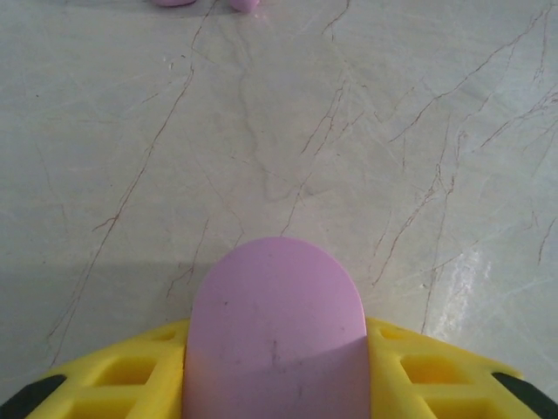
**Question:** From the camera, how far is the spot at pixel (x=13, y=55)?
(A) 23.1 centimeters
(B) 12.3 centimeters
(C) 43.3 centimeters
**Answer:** B

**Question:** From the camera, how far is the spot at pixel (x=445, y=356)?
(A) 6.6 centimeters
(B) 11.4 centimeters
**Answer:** A

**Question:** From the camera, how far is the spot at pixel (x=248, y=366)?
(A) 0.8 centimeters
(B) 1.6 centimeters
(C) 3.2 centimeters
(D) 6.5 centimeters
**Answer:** D

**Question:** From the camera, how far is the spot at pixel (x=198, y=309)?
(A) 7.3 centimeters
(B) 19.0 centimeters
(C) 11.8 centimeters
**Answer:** A

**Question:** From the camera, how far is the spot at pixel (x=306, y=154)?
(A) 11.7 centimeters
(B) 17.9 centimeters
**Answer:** A

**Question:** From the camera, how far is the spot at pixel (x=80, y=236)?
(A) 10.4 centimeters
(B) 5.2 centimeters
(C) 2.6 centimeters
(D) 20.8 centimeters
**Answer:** A

